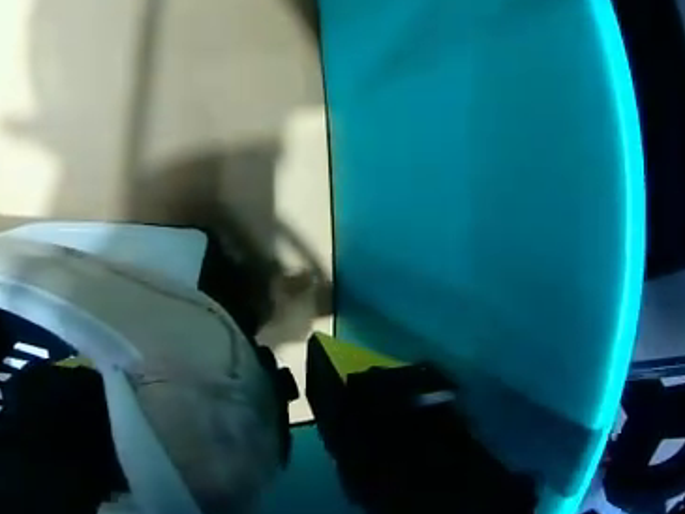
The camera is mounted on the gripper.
Input: Is the point at [425, 166] farther from the camera than the point at [76, 194]? Write 1 for yes and 0 for no.
Output: 0
Input: Which is nearer to the camera, would you say: the point at [385, 45] or the point at [304, 194]?
Output: the point at [385, 45]
Input: distance from camera to the point at [280, 105]?
Output: 16.5 cm
Input: How much distance separates the camera from the point at [306, 471]?
Output: 15.2 cm
Input: how far away is the point at [289, 310] from the camera in this shot
Output: 17.7 cm
Input: Based on this photo, what's the distance between the point at [280, 105] and the point at [76, 194]?
Output: 9.7 cm
